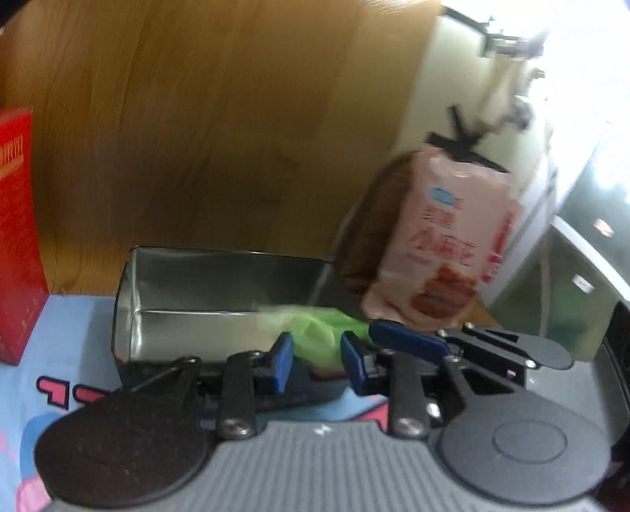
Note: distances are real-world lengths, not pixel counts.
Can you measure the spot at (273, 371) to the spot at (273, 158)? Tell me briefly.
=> Roughly 220 millimeters.
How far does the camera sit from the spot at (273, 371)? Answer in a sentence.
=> It's 98 millimeters away.
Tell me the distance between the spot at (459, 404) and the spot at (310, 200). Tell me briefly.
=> Best guess: 284 millimeters.
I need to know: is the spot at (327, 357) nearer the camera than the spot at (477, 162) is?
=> Yes
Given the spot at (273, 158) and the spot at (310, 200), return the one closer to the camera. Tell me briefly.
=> The spot at (273, 158), it seems.
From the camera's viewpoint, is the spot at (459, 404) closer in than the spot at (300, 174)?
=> Yes
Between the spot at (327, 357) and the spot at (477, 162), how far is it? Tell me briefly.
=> Estimated: 382 millimeters.
